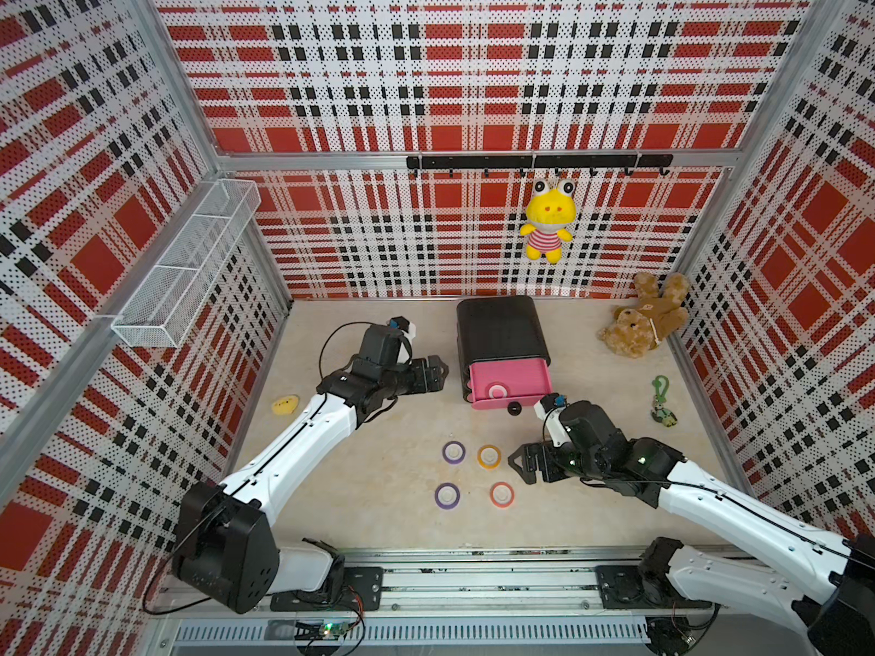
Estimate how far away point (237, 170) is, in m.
0.932
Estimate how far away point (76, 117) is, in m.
0.600
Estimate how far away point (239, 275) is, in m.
1.049
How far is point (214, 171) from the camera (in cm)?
90.6
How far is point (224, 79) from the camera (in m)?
0.803
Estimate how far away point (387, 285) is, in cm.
126.5
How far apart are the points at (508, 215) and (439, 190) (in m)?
0.199
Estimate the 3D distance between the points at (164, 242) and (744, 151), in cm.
121.6
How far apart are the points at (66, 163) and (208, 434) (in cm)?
57.0
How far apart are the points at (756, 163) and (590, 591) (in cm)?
98.0
